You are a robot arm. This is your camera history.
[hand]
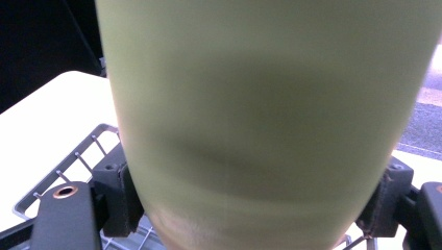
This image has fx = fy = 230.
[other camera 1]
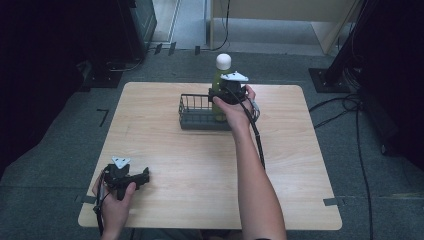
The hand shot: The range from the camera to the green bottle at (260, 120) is four centimetres.
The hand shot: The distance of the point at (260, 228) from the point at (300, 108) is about four centimetres.
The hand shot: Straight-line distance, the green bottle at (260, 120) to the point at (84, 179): thirty-one centimetres.
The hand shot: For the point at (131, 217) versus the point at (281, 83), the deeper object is the point at (131, 217).
